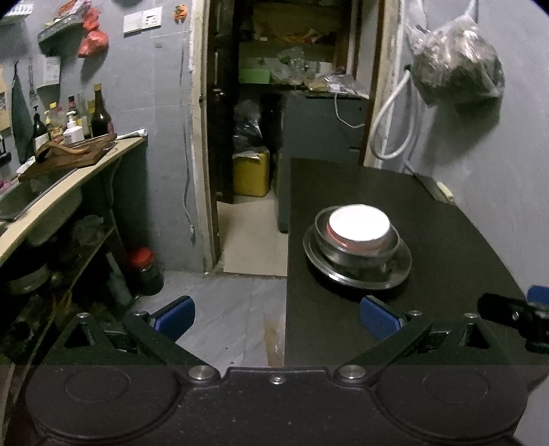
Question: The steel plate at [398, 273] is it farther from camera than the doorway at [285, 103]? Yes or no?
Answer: No

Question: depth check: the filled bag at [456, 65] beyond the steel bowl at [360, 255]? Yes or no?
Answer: Yes

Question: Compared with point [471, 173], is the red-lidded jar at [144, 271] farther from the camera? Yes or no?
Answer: Yes

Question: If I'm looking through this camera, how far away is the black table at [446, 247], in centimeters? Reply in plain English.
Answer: The z-distance from the camera to the black table at [446, 247] is 42.4 cm.

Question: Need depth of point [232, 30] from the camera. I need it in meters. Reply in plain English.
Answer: From the viewpoint of this photo, point [232, 30] is 1.198 m away.

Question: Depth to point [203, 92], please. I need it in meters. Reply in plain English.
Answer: Relative to the camera, point [203, 92] sits at a depth of 0.852 m.

